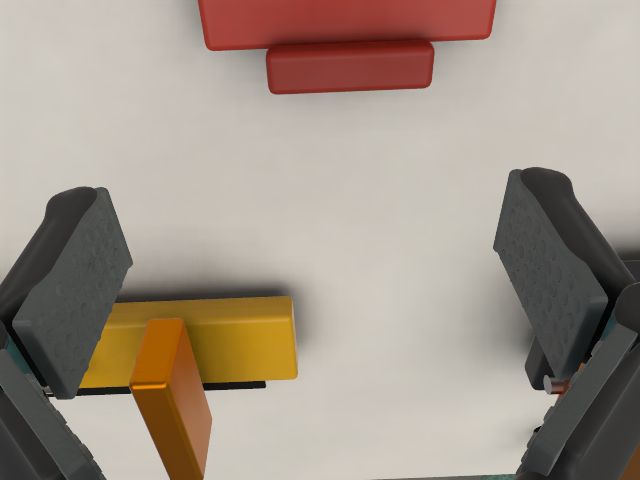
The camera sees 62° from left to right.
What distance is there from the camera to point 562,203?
0.377 ft

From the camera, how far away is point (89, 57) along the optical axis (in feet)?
0.707

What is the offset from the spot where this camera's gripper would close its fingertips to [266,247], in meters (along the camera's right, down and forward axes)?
(-0.026, 0.010, 0.146)

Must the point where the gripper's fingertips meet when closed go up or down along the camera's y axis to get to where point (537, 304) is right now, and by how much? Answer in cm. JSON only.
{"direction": "down", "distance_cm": 2.0}

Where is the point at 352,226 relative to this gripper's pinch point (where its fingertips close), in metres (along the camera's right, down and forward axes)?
(0.019, -0.001, 0.138)

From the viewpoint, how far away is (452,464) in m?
0.434

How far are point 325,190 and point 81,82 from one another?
0.117 meters

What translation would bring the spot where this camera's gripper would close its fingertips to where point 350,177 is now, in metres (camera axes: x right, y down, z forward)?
(0.017, -0.024, 0.119)

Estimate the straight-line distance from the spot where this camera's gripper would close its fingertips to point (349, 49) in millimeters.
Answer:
79

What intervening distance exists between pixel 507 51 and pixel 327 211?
0.356 ft

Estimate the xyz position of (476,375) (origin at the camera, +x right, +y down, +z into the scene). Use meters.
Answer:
(0.105, 0.091, 0.358)

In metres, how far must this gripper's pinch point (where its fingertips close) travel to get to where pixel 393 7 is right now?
0.094

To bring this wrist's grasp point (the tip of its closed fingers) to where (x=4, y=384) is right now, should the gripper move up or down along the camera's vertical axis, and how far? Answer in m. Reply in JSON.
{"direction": "down", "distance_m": 0.029}

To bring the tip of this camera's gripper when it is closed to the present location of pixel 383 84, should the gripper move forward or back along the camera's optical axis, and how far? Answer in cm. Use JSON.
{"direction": "forward", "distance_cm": 5.6}

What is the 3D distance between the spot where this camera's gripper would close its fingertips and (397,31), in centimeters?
9.3

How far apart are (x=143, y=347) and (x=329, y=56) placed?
0.500 ft

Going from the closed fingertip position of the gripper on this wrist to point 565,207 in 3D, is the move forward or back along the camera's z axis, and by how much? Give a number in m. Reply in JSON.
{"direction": "back", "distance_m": 0.022}

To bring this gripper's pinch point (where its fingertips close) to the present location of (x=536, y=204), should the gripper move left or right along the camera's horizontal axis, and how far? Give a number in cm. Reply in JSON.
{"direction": "right", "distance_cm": 5.0}

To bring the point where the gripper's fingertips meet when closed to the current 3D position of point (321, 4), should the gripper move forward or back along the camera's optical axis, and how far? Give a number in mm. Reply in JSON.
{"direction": "forward", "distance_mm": 48}

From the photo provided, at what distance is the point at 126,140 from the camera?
240 millimetres
